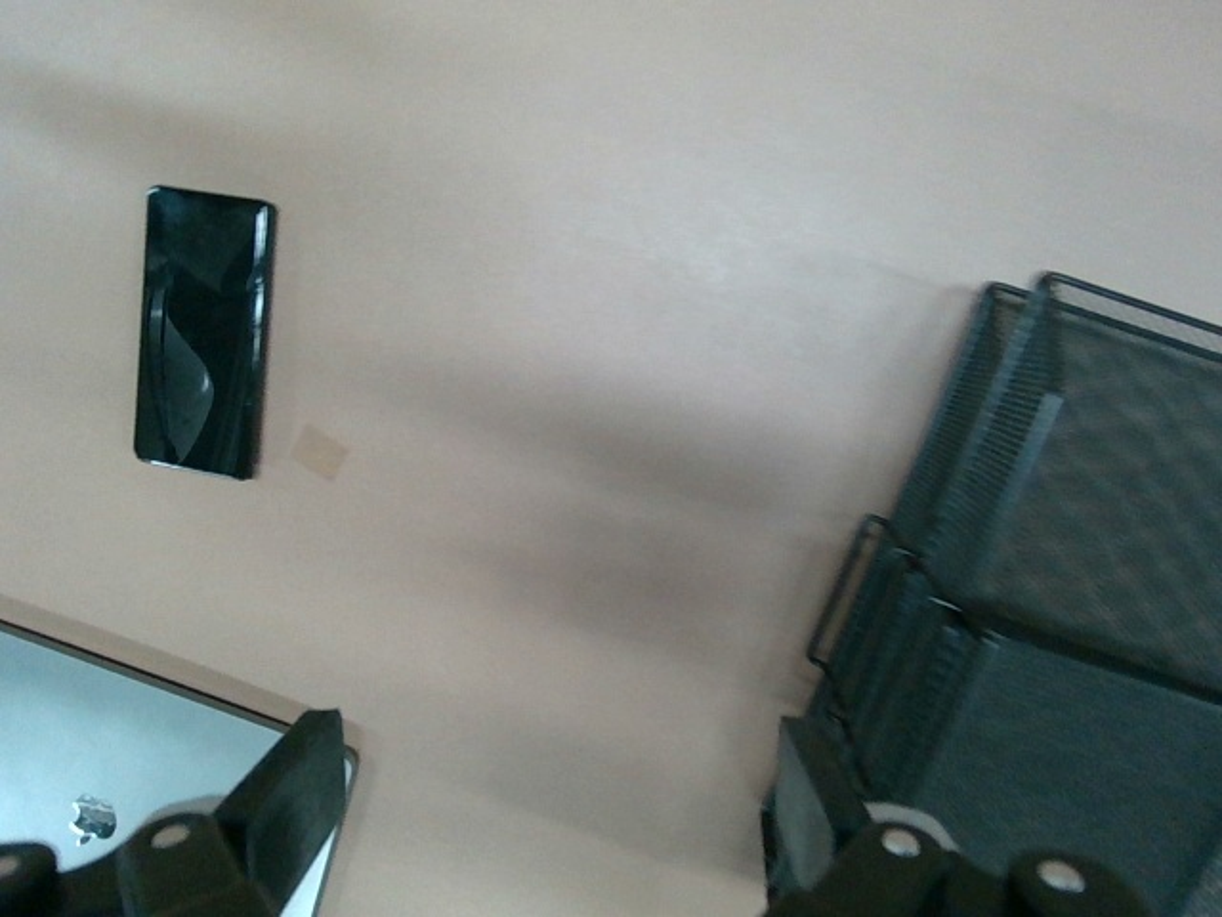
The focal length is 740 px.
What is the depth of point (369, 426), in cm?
42.6
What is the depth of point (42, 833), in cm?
49.6
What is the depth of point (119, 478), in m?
0.448
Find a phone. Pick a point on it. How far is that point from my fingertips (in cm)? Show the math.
Where the fingertips would meet: pixel (567, 730), depth ~ 16.4 cm
Phone: pixel (205, 239), depth ~ 41.0 cm
Forward = object depth - fingertip depth = 41.0 - 16.4 = 24.6 cm
Right of the fingertips ~ -21.9 cm
Down from the fingertips ~ -18.4 cm
Total distance = sqrt(forward**2 + right**2 + down**2) = sqrt(24.6**2 + (-21.9)**2 + (-18.4)**2) = 37.7 cm
